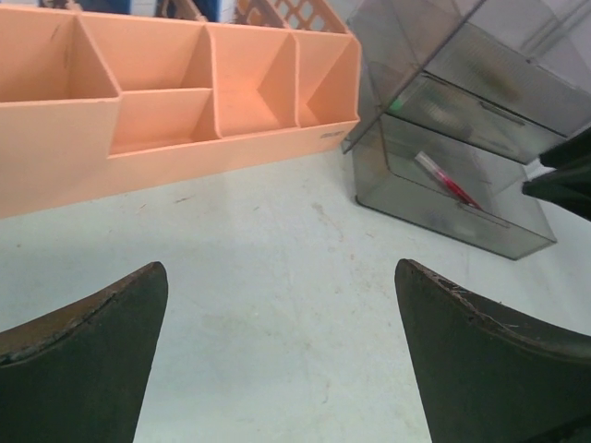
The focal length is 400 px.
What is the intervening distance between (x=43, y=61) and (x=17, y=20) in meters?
0.03

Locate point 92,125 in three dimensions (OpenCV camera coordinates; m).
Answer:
(-0.102, -0.048, 0.196)

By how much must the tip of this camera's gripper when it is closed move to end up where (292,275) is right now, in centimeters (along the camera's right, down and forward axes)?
(0.3, 2.3, 15.0)

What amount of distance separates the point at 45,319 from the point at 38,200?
0.16 m

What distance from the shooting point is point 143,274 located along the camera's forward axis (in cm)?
12.6

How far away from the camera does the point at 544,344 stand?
0.07 m

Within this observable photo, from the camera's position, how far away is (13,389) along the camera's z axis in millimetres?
64

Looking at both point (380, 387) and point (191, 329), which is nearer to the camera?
point (191, 329)

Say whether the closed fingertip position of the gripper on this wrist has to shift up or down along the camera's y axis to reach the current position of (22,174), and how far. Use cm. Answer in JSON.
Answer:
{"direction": "up", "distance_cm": 4.2}

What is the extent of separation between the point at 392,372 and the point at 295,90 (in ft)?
0.77

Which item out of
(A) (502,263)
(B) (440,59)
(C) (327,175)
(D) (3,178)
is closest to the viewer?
(D) (3,178)

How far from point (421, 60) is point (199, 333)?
28.0 centimetres

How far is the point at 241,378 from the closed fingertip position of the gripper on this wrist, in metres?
0.12

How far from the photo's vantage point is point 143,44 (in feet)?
0.81

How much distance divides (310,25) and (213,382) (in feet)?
1.11

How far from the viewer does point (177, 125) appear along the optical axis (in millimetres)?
281

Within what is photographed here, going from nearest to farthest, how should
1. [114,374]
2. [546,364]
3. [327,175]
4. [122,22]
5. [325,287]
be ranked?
1. [546,364]
2. [114,374]
3. [122,22]
4. [325,287]
5. [327,175]

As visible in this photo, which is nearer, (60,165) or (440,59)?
(60,165)

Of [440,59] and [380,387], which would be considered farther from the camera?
[440,59]

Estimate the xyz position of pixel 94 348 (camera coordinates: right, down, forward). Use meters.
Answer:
(-0.048, 0.030, 0.092)

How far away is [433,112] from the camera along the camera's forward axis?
393mm

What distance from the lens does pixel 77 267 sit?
0.22 meters

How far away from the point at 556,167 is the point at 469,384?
369 mm

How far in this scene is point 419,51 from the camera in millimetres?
343

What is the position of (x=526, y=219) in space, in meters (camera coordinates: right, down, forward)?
(0.275, -0.003, 0.477)

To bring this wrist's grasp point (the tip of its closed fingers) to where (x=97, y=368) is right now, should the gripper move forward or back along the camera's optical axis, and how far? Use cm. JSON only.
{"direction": "back", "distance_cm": 5.6}

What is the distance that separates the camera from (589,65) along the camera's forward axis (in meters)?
0.76
